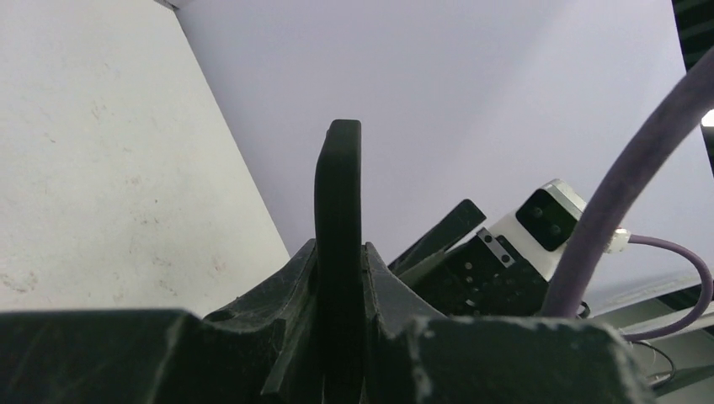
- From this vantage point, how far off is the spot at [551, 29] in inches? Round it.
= 29
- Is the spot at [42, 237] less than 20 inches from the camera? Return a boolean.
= true
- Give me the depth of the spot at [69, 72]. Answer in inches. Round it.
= 17
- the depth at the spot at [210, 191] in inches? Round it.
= 24
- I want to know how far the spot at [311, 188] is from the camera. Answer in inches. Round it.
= 32
